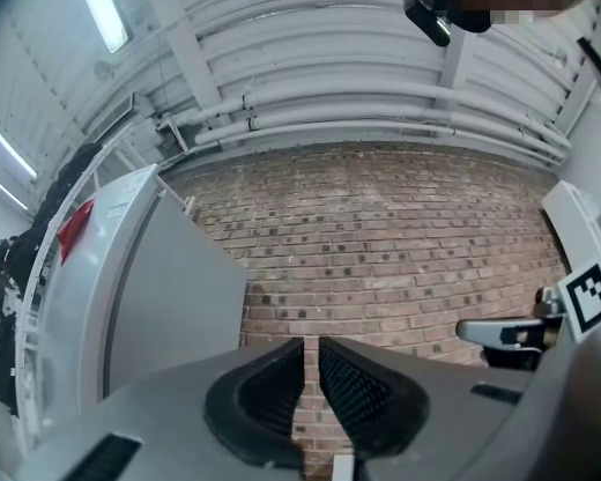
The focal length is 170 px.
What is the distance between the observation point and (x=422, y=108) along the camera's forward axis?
888 millimetres

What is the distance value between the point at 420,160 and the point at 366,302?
107.5 cm

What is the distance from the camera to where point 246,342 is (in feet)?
2.140

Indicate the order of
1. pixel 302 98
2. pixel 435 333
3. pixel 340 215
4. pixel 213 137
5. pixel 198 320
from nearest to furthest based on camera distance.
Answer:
pixel 198 320, pixel 435 333, pixel 340 215, pixel 302 98, pixel 213 137

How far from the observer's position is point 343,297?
0.683 meters

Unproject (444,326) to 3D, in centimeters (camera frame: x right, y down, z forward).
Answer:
(59.0, 35.1, 53.7)

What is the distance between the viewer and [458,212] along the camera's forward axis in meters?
0.776

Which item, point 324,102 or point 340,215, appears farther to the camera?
point 324,102

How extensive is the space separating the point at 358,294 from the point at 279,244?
445mm

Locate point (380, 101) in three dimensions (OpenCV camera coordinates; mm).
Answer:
(561, -1008, 990)

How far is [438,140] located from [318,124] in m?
1.042

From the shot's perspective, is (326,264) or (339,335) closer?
(339,335)

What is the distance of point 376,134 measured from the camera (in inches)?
48.07

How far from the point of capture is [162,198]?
325 mm

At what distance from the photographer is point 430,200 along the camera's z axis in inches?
33.25

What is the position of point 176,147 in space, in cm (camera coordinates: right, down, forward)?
(-114.2, -86.2, 131.5)

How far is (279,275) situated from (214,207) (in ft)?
2.258

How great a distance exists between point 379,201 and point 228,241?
86.5cm

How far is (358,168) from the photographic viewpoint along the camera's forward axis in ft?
3.456

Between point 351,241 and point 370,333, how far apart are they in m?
0.419

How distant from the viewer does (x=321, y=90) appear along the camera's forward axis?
34.88 inches

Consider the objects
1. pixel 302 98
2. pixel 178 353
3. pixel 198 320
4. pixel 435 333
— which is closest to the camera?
pixel 178 353

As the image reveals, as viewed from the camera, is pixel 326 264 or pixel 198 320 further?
pixel 326 264
